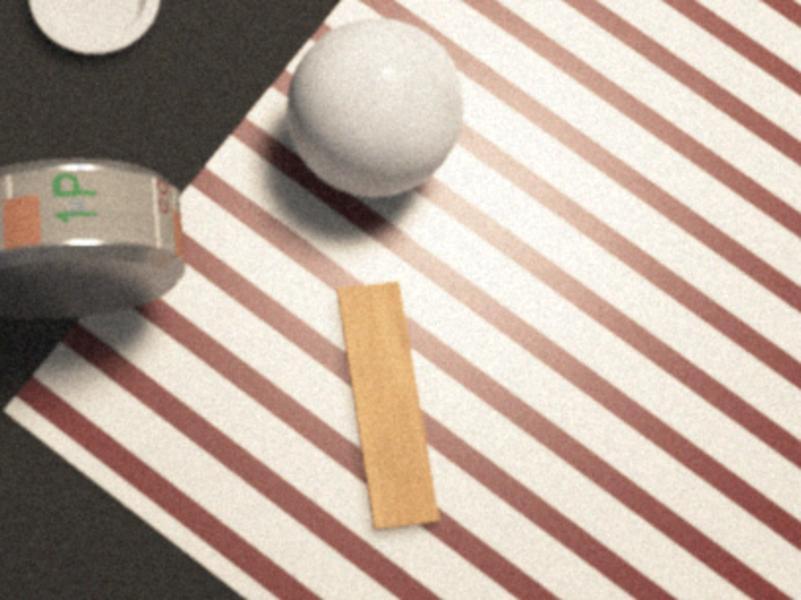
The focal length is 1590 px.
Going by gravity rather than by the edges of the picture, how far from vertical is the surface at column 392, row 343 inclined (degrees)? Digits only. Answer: 90
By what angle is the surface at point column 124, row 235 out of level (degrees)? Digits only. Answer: 31
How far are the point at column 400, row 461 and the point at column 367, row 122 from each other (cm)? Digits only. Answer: 12.6
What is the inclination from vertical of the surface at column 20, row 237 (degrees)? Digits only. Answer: 74
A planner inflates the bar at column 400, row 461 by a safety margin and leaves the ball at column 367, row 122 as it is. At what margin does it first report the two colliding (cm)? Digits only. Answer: 3.3
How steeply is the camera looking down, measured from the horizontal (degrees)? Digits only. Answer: 73
